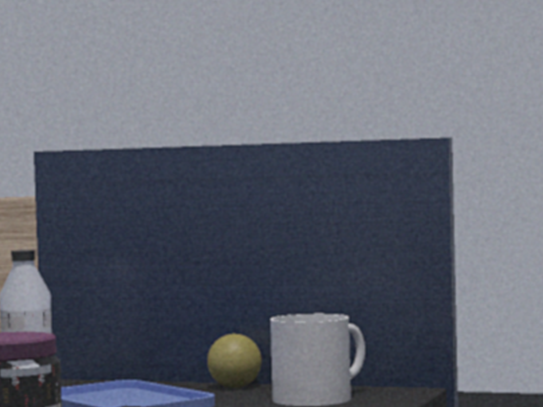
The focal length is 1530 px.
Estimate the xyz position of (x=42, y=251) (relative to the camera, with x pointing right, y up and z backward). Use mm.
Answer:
(-304, -63, -2026)

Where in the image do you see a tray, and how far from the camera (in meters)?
[130,395], 1.842 meters

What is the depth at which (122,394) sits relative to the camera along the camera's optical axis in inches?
73.01

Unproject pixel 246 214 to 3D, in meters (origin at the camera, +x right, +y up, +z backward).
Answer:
(-0.032, -0.014, -1.929)

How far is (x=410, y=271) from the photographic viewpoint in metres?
1.862

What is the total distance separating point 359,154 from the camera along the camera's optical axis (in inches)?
73.93

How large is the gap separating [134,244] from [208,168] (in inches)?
5.62

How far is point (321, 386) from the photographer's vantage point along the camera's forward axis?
1748 millimetres

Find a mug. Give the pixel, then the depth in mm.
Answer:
(313, 359), 1746 mm

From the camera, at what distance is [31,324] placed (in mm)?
1863

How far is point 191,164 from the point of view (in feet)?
6.403

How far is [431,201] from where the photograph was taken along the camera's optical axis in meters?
1.851

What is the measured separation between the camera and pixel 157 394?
1847mm
